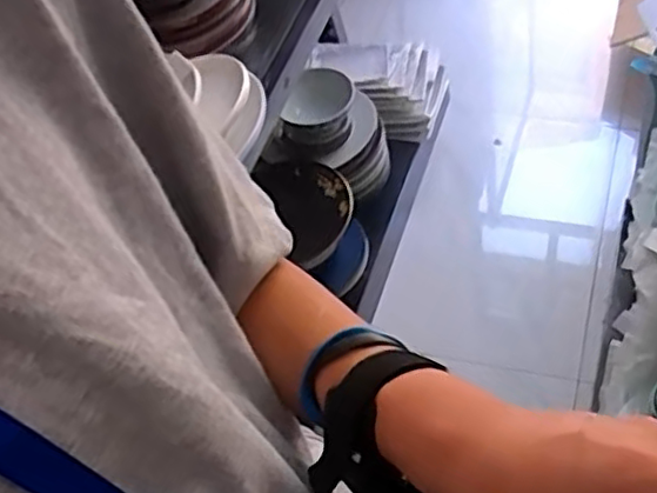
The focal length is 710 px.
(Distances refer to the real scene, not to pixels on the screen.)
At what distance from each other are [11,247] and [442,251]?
83.20 inches

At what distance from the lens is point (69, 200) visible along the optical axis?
263 mm

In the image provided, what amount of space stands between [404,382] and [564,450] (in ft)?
0.312

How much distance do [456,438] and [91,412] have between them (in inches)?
5.53

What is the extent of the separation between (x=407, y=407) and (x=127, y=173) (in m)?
0.151

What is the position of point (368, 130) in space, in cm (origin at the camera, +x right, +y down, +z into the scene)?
(10.9, -27.0, 174.2)

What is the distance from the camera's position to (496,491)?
0.881 ft

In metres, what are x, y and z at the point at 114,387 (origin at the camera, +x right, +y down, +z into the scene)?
(-0.069, 0.049, 0.253)

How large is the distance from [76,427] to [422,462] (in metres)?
0.137

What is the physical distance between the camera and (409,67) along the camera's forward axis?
6.067 feet

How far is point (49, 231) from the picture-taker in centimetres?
24.9

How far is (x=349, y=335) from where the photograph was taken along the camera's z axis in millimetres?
369

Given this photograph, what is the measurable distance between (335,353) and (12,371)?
0.546 ft

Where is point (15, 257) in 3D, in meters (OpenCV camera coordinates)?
(-0.089, 0.005, 0.234)

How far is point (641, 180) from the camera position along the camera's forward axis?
1409 millimetres

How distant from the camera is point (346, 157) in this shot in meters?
1.760

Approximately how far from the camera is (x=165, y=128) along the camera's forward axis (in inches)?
13.43

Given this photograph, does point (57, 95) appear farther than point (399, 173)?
No

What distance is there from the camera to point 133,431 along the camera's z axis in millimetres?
261
